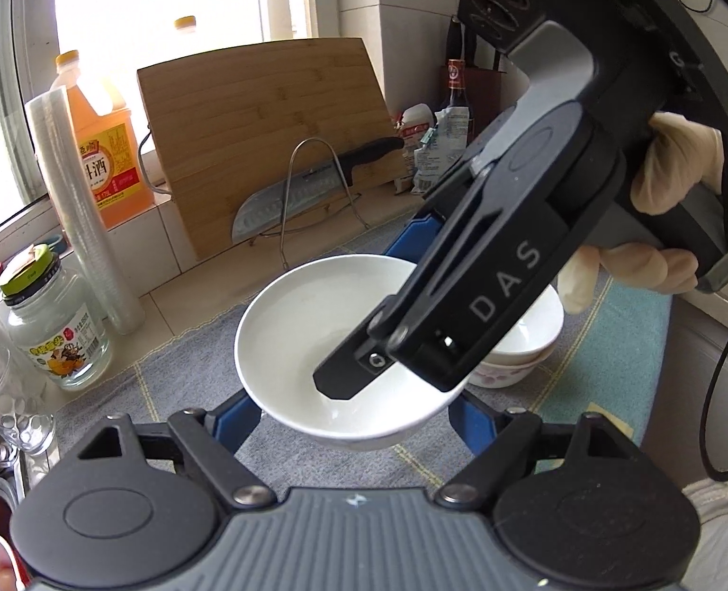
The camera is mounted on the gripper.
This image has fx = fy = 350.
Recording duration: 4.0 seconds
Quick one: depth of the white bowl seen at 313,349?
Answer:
Close to 184 mm.
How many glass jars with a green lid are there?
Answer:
One
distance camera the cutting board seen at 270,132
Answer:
Estimated at 401 mm.
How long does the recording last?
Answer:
The recording lasts 4.0 seconds.
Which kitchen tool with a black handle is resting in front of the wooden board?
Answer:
A knife
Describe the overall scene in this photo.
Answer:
A dark gripper holds a white bowl above a counter covered with a grey and blue-green cloth. Behind it, a wooden board and a knife stand near a bright window, with a jar and a jug of orange liquid to the left. A gloved hand is holding a device marked DAS on the right.
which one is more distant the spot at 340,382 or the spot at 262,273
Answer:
The spot at 262,273 is the more distant one.
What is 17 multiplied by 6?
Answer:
17 multiplied by 6 is 102.
